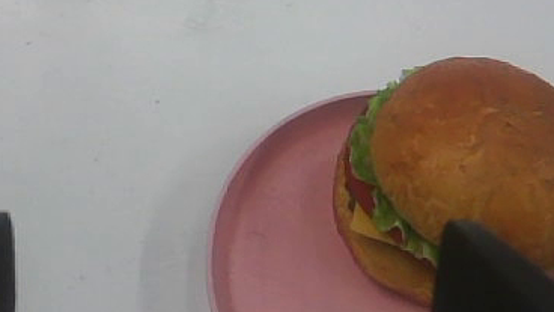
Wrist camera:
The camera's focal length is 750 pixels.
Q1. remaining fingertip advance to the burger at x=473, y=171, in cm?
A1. Roughly 17.2 centimetres

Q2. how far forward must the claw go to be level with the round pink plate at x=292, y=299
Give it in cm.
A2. Roughly 20.3 centimetres

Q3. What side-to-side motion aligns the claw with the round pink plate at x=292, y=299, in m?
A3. Right: 0.034 metres

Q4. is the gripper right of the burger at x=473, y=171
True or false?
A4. False

